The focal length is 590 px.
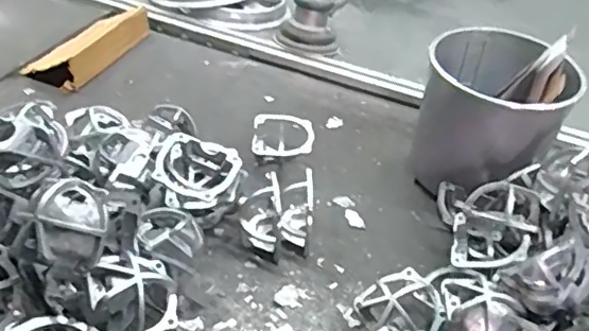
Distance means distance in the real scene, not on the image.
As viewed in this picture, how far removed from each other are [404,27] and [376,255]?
64.0 cm

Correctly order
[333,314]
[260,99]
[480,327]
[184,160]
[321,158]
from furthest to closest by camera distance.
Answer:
[260,99] → [321,158] → [184,160] → [333,314] → [480,327]

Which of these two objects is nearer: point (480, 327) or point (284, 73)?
point (480, 327)

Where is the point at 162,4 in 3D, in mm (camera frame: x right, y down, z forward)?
(-242, -295, 1103)

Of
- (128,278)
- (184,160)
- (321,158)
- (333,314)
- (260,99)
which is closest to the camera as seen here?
(128,278)

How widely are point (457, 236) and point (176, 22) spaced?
653mm

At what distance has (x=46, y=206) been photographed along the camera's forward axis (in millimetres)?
499

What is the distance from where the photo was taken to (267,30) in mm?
1083

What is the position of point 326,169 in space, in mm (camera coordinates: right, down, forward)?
(44, 5, 802)

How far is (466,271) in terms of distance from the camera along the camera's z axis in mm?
619

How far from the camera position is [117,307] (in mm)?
526

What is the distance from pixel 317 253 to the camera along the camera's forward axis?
2.226 feet

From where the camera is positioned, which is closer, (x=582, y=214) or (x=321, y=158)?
(x=582, y=214)

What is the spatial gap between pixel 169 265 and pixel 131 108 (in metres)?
0.402

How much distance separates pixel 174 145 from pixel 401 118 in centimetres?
39.4

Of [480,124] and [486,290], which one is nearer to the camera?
[486,290]

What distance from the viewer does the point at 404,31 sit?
116.5 centimetres

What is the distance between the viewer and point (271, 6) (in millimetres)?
1127

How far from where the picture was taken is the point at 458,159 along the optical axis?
73.0 centimetres

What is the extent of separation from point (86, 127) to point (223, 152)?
183 millimetres

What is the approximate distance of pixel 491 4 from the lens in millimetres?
1335

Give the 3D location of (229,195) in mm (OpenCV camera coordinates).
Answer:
(-71, 34, 657)

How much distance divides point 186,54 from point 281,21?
0.697 feet
